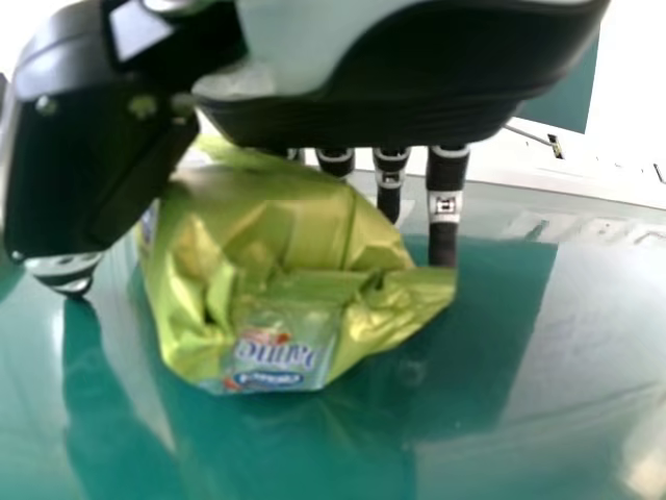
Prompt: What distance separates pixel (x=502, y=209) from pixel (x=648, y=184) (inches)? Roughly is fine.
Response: 16 in

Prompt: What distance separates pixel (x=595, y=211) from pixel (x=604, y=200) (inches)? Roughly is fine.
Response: 5 in

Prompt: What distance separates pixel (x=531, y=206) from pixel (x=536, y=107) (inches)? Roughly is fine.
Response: 10 in

